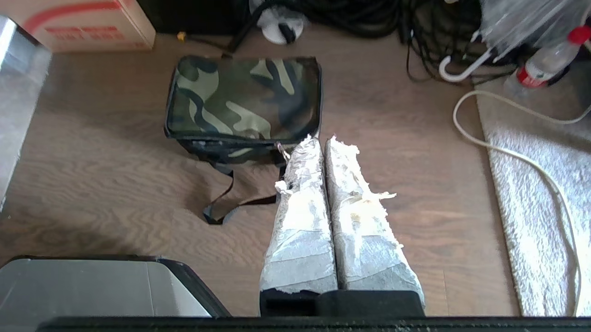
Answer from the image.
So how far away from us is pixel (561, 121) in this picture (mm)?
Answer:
739 millimeters
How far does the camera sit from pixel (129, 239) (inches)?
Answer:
27.7 inches
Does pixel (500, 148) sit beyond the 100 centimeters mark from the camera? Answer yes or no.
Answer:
no
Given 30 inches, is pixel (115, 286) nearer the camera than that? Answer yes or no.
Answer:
yes
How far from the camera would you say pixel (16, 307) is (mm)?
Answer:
427 millimeters
